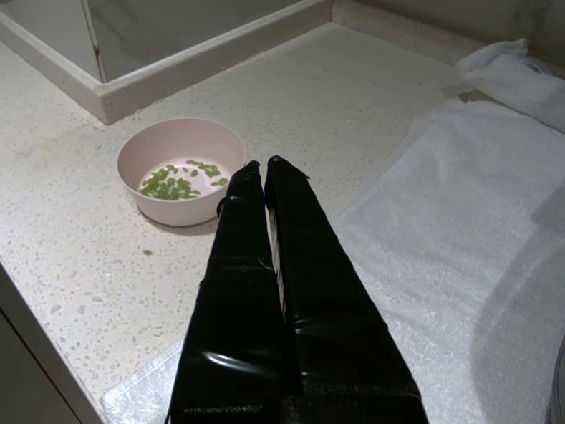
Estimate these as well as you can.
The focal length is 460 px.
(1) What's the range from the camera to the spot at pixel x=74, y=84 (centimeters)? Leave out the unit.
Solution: 54.0
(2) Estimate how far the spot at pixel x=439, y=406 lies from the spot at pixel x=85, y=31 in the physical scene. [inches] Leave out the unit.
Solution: 18.9
